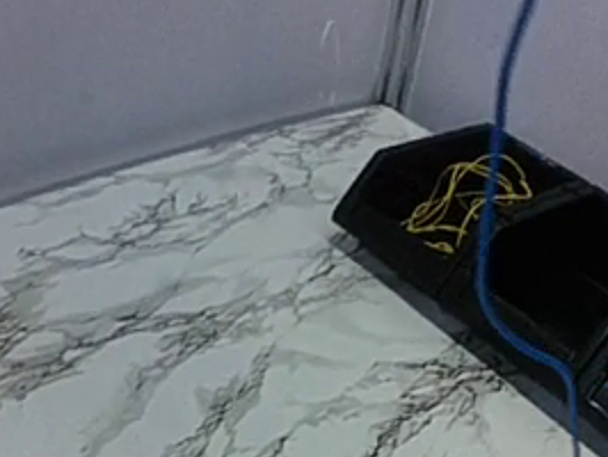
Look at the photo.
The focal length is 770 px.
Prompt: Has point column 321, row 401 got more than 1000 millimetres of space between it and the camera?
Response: no

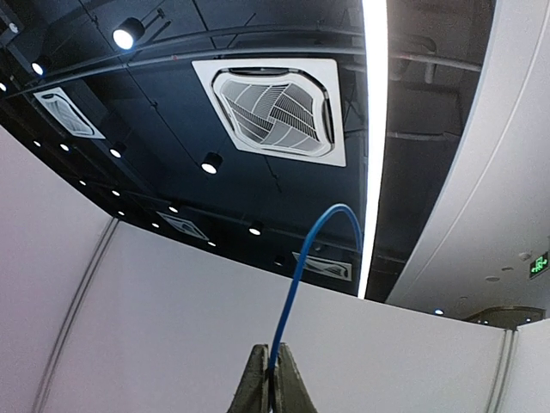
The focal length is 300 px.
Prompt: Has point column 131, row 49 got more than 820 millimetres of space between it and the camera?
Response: yes

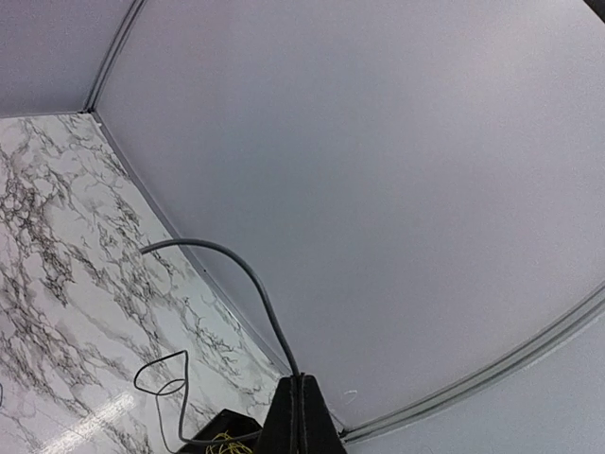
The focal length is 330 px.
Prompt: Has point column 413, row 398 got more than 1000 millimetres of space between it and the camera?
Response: no

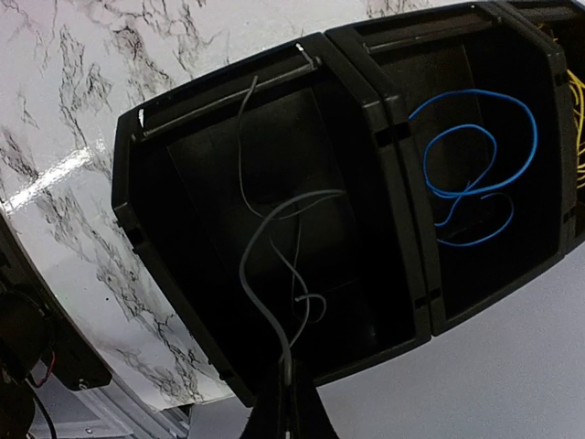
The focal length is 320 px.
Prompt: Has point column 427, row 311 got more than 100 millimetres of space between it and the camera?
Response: yes

